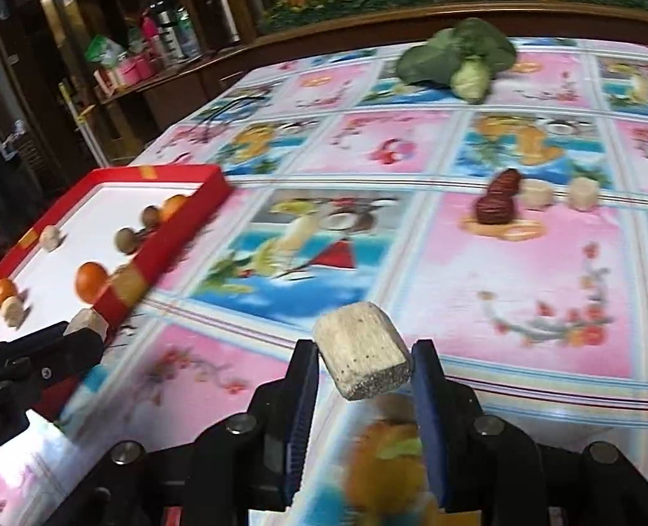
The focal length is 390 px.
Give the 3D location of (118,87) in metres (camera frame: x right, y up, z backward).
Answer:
(-1.099, 0.903, -1.686)

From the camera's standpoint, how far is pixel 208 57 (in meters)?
1.43

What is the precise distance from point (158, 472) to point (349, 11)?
1408mm

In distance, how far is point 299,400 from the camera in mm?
86

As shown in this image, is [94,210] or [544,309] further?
[94,210]

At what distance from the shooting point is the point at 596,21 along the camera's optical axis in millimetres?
745

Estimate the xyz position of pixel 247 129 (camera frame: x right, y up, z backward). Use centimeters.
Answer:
(-10.0, 16.9, -46.9)

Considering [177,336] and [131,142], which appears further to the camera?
[131,142]

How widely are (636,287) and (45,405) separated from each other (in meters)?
0.36

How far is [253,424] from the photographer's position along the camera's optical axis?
7.6cm

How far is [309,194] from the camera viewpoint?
0.30m

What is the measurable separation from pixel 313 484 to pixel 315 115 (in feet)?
1.29

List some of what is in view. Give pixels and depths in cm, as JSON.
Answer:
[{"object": "tray", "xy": [164, 243], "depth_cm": 28.6}, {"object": "squarish beige chunk", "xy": [362, 357], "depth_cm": 10.8}, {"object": "leafy green vegetable", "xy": [458, 60], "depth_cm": 34.0}]

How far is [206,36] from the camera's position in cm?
140.9

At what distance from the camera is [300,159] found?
0.36 metres

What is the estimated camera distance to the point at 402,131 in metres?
0.34

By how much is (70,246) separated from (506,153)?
1.438 feet

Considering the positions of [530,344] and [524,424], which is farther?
[530,344]
